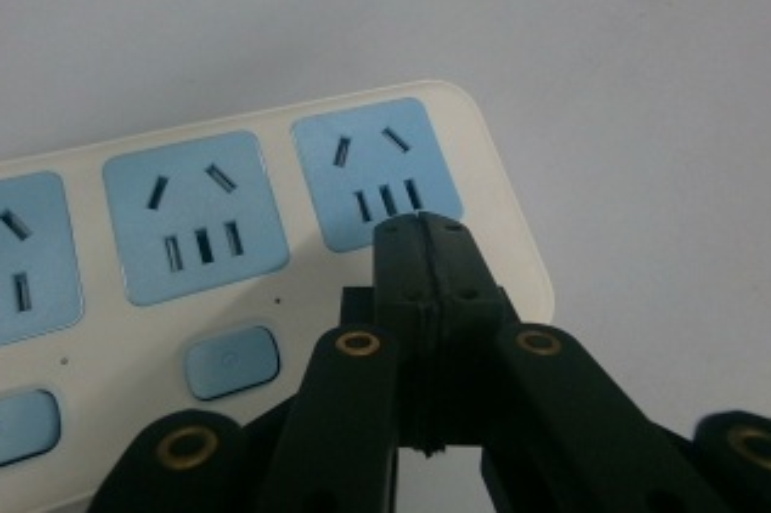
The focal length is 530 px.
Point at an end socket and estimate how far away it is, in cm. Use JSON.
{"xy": [380, 171], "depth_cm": 12.5}
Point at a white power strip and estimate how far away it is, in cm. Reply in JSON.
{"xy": [98, 297], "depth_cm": 10.5}
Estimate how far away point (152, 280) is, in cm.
10.8
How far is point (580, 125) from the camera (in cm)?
17.7
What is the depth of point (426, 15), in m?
0.180
